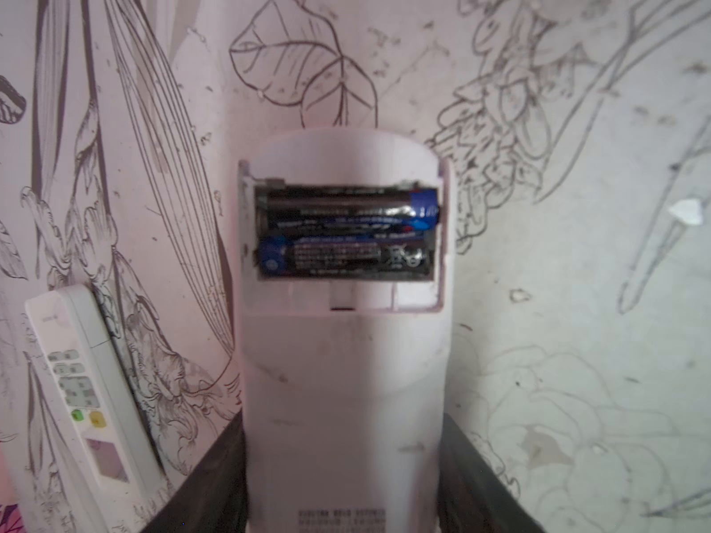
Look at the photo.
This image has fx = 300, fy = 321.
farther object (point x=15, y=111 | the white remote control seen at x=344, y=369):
point x=15, y=111
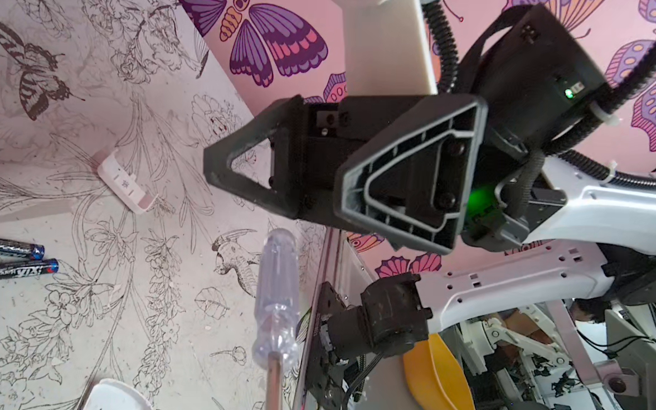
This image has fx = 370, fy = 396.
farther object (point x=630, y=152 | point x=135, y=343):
point x=630, y=152
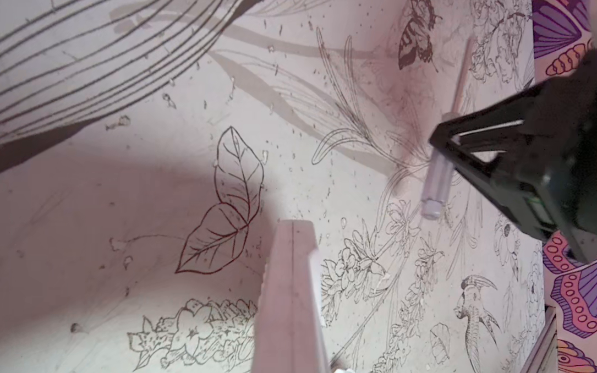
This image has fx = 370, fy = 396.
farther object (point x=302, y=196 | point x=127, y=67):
point x=302, y=196
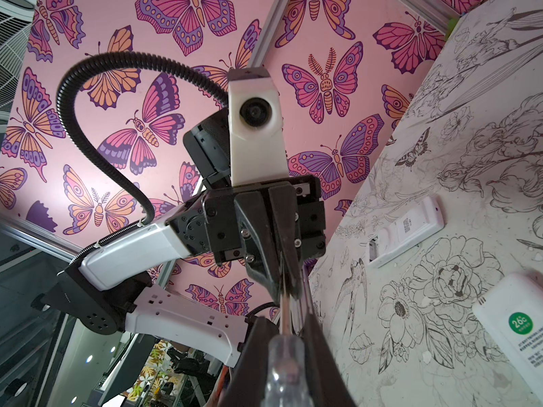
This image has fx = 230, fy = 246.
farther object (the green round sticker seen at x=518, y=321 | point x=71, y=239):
point x=71, y=239
